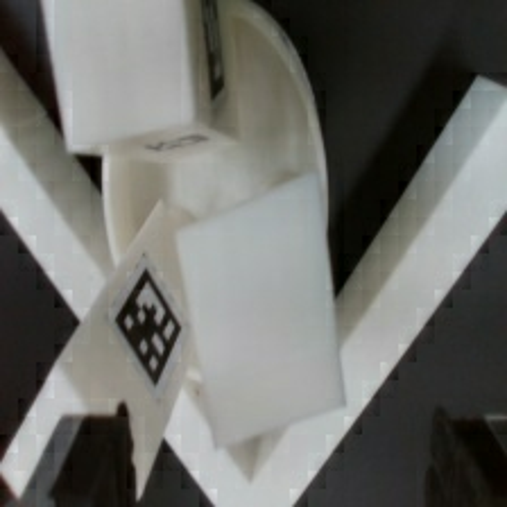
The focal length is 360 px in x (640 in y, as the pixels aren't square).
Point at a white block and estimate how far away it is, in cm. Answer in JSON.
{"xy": [256, 272], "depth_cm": 8.6}
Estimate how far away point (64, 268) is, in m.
0.176
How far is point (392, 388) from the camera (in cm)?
20.1
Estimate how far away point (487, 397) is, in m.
0.196
